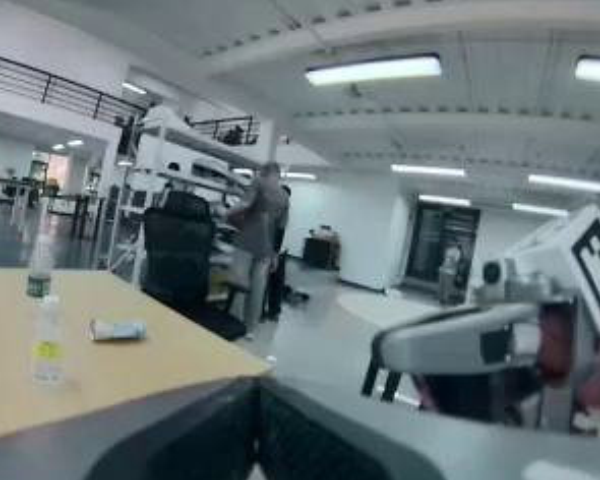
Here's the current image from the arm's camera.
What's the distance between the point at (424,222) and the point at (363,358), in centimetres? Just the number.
405.6
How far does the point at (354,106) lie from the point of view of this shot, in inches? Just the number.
145.9
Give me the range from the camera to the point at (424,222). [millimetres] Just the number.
6057
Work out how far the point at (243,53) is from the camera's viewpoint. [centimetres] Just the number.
255.6
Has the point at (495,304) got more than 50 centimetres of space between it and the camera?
nope
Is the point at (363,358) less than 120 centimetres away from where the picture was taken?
nope
